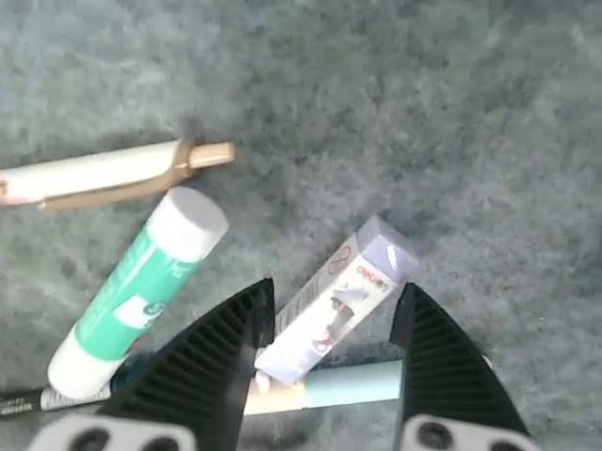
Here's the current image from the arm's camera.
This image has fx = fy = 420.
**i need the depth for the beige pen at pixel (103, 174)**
120 mm

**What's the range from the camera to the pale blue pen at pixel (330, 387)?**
145 mm

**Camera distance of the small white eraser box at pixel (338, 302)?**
124 mm

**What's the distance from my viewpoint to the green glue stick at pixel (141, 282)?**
122 mm

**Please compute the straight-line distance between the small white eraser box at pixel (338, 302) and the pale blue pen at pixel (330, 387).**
39 mm

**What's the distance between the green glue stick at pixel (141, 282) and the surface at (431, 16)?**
106 mm

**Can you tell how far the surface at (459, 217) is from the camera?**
127 mm

